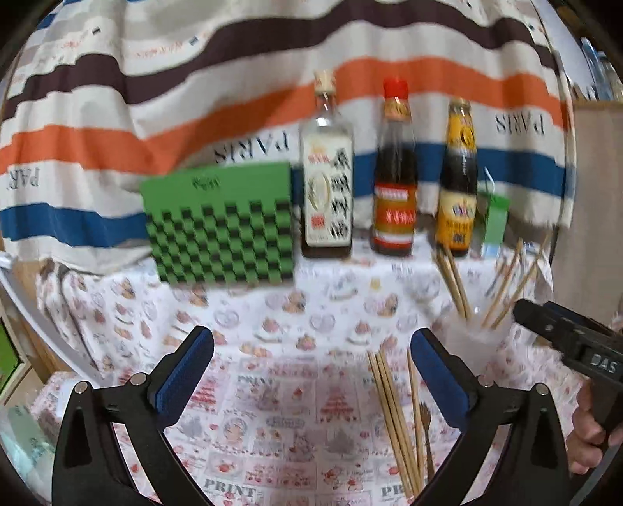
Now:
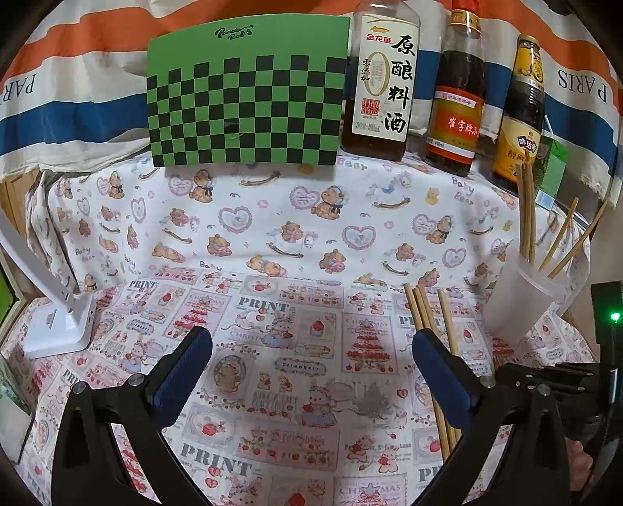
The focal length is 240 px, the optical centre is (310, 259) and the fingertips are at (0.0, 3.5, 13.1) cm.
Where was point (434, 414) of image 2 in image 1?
[392, 448]
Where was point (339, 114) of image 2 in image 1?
[290, 243]
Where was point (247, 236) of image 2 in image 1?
[237, 331]
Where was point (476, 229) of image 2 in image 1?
[422, 297]
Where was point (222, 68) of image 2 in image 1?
[201, 211]
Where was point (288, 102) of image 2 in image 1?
[252, 238]
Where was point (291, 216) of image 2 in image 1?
[268, 314]
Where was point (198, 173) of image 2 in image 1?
[194, 286]
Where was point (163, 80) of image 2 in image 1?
[158, 216]
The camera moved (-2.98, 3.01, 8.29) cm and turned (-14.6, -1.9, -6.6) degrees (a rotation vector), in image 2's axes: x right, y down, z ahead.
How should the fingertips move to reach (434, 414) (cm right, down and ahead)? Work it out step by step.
Same point in image 1: (392, 448)
Lens distortion: too large to triangulate
Depth by eye ≈ 15.1 cm
Right of the camera ≈ 10.5 cm
Down from the camera ≈ 13.1 cm
From the fingertips = (right, down, depth) − fingertips = (10.5, 13.1, 15.1) − (0.0, 3.5, 13.1) = (10.5, 9.6, 2.0) cm
Between the fingers? no
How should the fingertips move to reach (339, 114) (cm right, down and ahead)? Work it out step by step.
Same point in image 1: (290, 243)
Lens distortion: too large to triangulate
Depth by eye ≈ 16.0 cm
Right of the camera ≈ 2.3 cm
Down from the camera ≈ -11.3 cm
From the fingertips = (right, down, depth) − fingertips = (2.3, -11.3, 16.0) − (0.0, 3.5, 13.1) = (2.3, -14.8, 2.9) cm
Between the fingers? no
